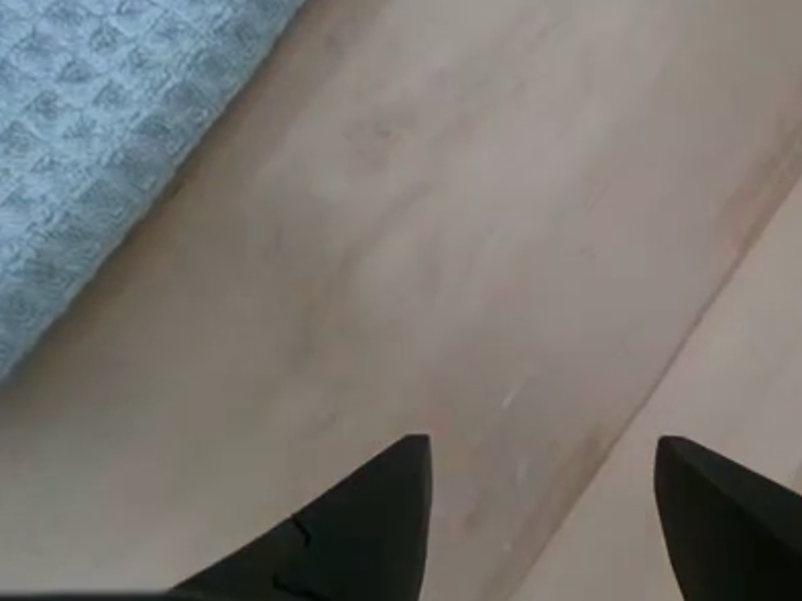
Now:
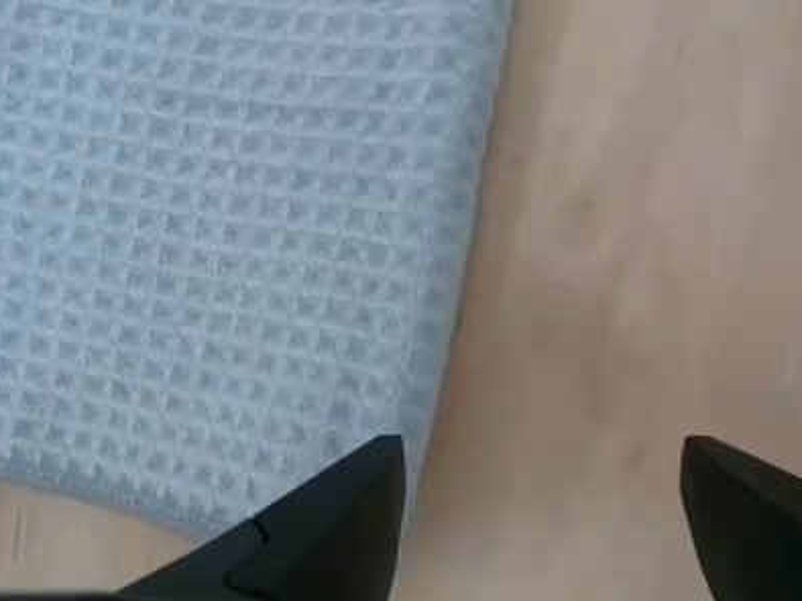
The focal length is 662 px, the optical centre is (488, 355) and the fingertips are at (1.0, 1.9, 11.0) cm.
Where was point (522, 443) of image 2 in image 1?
[186, 363]
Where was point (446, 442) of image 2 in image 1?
[77, 331]
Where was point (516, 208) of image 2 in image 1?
[307, 96]
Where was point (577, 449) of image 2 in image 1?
[254, 392]
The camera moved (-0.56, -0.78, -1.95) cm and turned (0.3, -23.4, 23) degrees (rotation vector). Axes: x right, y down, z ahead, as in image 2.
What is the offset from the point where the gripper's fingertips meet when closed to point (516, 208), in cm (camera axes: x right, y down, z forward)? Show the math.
Match in image 1: (307, 96)
Lens distortion: small
Corrected for the turn = (307, 96) rotated by (-0.3, 23.4, -23) degrees = (494, 148)
Shift in y = 148 − 208 = -60 px
Pixels from centre = 148 − 355 = -207 px
Depth = (focal length × move down − pixels from centre × move ahead) / shift = (662 × (-0.78) − (-207) × (-1.95)) / (-60) = (-516.36 − 403.65) / (-60) = -920.01 / (-60) = 15.3 cm
Right of the camera = (x − centre x) × depth / focal length = (516 − 488) × 15.3 / 662 = 0.6 cm
Down from the camera = (y − centre y) × depth / focal length = (208 − 355) × 15.3 / 662 = -3.4 cm
Offset = (right, down, depth) − fingertips = (0.6, -3.4, 15.3) − (1.0, 1.9, 11.0) = (-0.4, -5.3, 4.3) cm
Between the fingers? no
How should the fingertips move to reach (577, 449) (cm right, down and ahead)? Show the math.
Match in image 1: (254, 392)
Lens distortion: small
Corrected for the turn = (254, 392) rotated by (-0.3, 23.4, -23) degrees = (558, 425)
Shift in y = 425 − 449 = -24 px
Pixels from centre = 425 − 355 = 70 px
Depth = (focal length × move down − pixels from centre × move ahead) / shift = (662 × (-0.78) − 70 × (-1.95)) / (-24) = (-516.36 − (-136.5)) / (-24) = -379.86 / (-24) = 15.8 cm
Right of the camera = (x − centre x) × depth / focal length = (577 − 488) × 15.8 / 662 = 2.1 cm
Down from the camera = (y − centre y) × depth / focal length = (449 − 355) × 15.8 / 662 = 2.2 cm
Offset = (right, down, depth) − fingertips = (2.1, 2.2, 15.8) − (1.0, 1.9, 11.0) = (1.1, 0.3, 4.8) cm
Between the fingers? no
